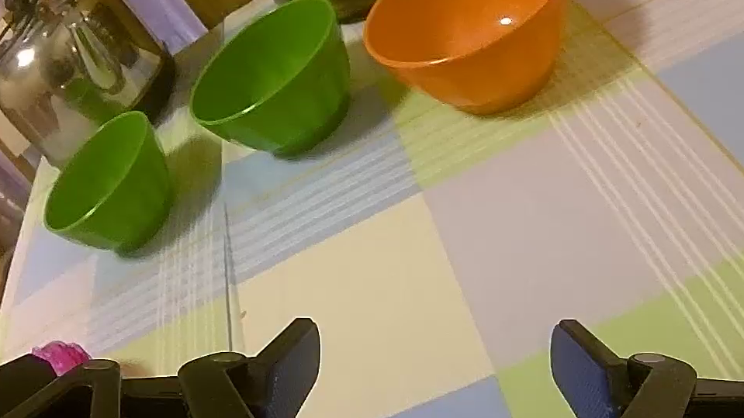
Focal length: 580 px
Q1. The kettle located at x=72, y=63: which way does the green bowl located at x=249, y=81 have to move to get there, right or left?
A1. Left.

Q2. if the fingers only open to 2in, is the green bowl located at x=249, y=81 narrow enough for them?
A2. No.

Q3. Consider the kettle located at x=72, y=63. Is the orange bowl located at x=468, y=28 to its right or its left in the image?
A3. Right.

